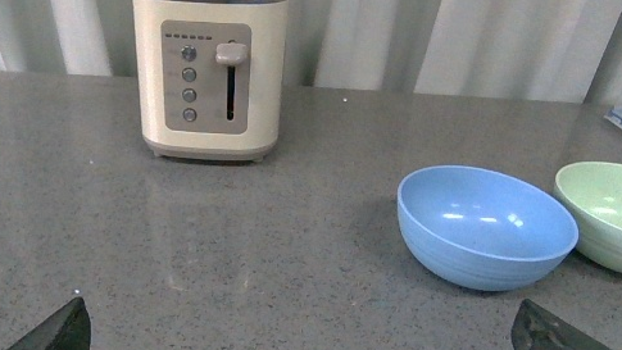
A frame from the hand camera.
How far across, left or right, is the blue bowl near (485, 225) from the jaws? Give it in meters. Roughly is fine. right: 0.20 meters
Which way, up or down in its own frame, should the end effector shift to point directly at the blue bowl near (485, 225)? down
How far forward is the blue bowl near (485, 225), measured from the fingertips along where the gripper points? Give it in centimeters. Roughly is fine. 31 centimeters
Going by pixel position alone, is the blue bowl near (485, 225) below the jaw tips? no
